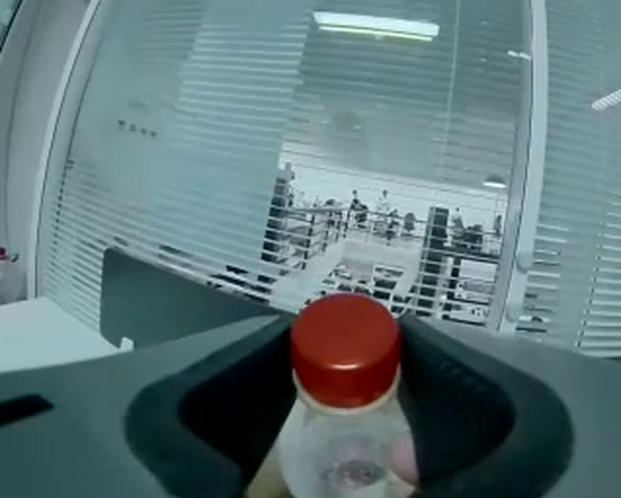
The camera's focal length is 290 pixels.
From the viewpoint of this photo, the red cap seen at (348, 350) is 9.7 cm away.
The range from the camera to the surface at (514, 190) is 46.9 cm.
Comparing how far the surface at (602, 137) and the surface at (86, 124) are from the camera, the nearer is the surface at (602, 137).
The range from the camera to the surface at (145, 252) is 72.2 cm.
